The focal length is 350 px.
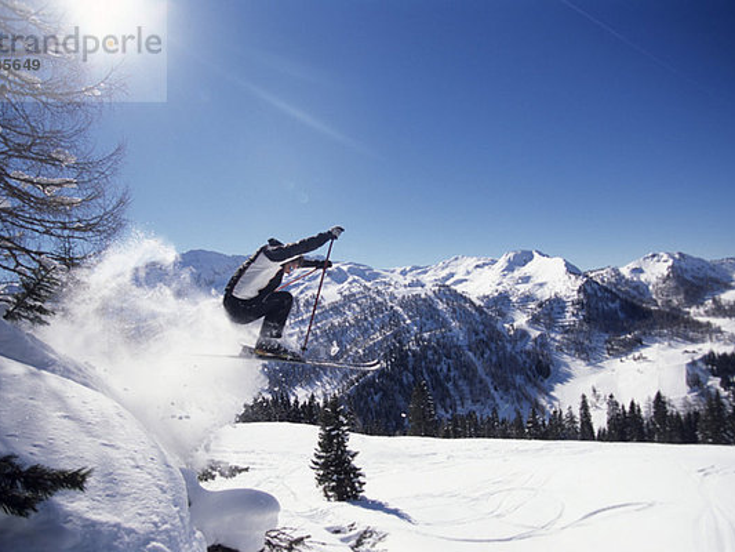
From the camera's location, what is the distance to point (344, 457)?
19443 millimetres

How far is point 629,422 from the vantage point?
6179cm

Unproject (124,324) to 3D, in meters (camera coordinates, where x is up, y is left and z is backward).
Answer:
(-1.37, 6.82, -9.90)

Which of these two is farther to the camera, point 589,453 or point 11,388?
point 589,453

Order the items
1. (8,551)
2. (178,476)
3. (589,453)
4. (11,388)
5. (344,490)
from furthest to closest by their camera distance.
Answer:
(589,453) > (344,490) > (178,476) > (11,388) > (8,551)

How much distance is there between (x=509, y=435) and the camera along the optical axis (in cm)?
6088

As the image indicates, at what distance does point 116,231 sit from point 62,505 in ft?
20.6

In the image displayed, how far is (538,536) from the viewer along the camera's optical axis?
42.2ft

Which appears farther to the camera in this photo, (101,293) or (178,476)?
(101,293)

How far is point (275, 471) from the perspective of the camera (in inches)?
954

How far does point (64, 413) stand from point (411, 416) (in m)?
53.1

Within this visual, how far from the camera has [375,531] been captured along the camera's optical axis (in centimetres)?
1209

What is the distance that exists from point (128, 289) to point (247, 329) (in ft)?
12.1

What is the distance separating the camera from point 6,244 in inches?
254

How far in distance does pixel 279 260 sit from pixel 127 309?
20.0 ft

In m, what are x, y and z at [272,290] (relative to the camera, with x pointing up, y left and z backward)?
(-0.39, 2.58, -9.49)

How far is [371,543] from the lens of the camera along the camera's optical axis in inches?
441

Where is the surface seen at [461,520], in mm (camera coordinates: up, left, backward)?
(-9940, -3795, -14158)

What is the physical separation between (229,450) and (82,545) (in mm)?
29784

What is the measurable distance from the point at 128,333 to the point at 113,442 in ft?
26.0

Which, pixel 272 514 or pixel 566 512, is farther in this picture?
pixel 566 512

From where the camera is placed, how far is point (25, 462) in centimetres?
251

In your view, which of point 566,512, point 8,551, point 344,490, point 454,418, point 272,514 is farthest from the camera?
point 454,418
